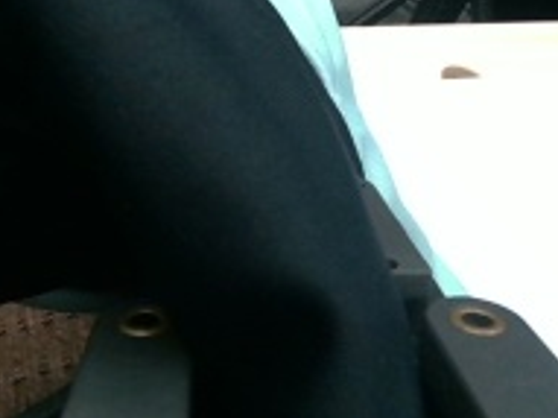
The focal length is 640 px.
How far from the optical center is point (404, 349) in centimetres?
7.4

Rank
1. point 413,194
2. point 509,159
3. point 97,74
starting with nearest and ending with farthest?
point 97,74
point 413,194
point 509,159

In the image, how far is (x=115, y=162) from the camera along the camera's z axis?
6.8 cm

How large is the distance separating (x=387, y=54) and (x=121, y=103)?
1.810 ft

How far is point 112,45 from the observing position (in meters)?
0.065

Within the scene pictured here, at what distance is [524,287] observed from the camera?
0.428 meters

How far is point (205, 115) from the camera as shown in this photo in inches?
2.64

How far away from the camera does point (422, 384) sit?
8.0 cm

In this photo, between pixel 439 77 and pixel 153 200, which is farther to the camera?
pixel 439 77

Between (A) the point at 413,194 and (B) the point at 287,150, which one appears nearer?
(B) the point at 287,150

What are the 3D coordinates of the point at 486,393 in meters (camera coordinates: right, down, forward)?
(0.021, 0.018, 0.067)

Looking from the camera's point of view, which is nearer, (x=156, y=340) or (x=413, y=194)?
(x=156, y=340)

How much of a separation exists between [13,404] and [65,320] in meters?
0.047

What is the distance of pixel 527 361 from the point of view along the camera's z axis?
0.073 meters

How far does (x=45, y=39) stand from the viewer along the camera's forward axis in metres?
0.066

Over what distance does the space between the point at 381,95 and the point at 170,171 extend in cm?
46.5

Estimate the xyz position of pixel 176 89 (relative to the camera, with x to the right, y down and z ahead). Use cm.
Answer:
(-1.1, -1.3, 6.7)

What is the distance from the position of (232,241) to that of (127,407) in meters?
0.020

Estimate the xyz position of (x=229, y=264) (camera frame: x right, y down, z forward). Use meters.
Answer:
(-0.005, 0.006, 0.068)

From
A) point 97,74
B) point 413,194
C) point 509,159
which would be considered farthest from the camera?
point 509,159

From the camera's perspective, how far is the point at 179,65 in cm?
6.7

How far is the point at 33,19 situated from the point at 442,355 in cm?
5.9
